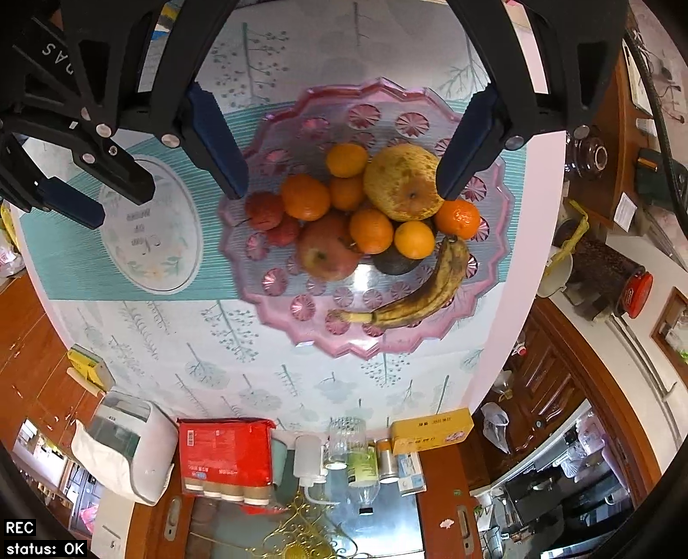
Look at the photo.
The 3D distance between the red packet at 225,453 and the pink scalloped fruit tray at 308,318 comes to 43.4 cm.
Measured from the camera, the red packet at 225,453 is 42.6 cm away.
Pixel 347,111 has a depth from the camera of 18.8 cm.
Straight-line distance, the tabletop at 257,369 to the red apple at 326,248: 28.7 cm.
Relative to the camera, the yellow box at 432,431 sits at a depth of 47.0 cm.
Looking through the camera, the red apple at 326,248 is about 23.5 cm away.
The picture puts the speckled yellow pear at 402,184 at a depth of 19.1 cm.
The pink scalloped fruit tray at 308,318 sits 29.0 cm from the camera.
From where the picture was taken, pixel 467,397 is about 47.6 cm away.
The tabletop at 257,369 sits 40.6 cm from the camera.
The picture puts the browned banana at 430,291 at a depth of 25.1 cm.
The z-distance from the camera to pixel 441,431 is 46.6 cm.
